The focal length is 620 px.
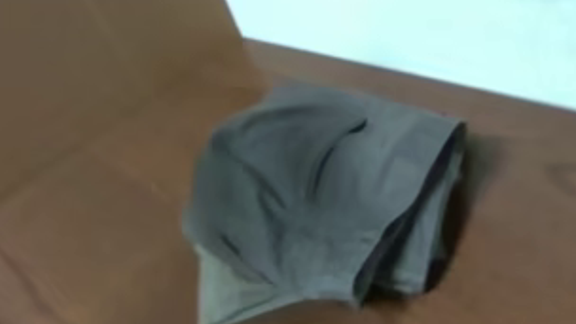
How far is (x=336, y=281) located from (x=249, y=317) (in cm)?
13.6

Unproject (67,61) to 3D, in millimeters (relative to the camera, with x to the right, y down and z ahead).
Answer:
(-338, -156, 1033)

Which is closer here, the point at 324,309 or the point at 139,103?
the point at 324,309

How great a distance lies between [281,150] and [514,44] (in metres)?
0.307

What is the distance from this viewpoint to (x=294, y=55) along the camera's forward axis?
3.473 ft

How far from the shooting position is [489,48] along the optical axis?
73.0 cm

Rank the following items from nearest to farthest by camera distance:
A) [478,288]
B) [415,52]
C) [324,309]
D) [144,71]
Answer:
[478,288], [324,309], [415,52], [144,71]

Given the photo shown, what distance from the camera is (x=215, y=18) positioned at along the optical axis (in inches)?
45.94

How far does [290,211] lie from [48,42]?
1.936 feet

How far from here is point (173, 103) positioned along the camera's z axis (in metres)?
1.082

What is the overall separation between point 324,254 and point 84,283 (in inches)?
14.05

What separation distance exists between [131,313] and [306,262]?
0.244 meters

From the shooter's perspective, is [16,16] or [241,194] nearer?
[241,194]

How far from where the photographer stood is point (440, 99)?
0.801 metres

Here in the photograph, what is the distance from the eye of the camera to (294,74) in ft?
3.309

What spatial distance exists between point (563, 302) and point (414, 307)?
5.31 inches

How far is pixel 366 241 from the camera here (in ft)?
1.793

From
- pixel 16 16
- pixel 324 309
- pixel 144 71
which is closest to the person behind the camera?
pixel 324 309

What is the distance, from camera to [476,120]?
2.428 feet

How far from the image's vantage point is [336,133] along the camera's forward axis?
0.634 metres

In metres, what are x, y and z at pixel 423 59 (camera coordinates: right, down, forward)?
(0.190, -0.143, 0.844)

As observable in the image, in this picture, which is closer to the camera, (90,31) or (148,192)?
(148,192)

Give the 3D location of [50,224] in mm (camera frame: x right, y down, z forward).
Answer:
(-324, 88, 912)
